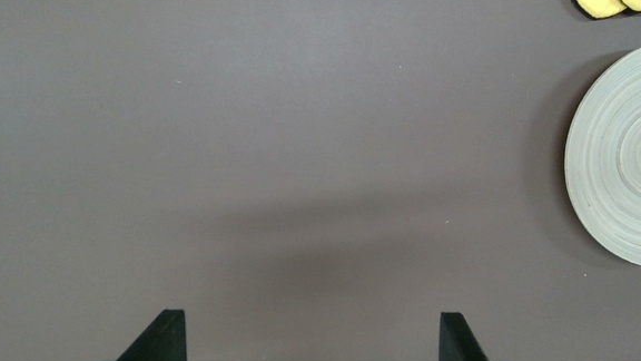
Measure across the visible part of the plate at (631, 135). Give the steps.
True size ≈ 26.6 cm
Edge pixels: (629, 54), (629, 261)
Apparent size = 261 - 54 = 207 px
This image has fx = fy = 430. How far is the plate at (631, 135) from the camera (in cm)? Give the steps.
Depth = focal length * true size / apparent size = 430 * 26.6 / 207 = 55.3 cm
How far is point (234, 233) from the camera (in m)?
0.565
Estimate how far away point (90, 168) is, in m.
0.549
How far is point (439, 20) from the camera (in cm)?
54.0
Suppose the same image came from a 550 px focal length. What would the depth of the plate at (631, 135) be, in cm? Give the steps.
Depth = focal length * true size / apparent size = 550 * 26.6 / 207 = 70.7 cm
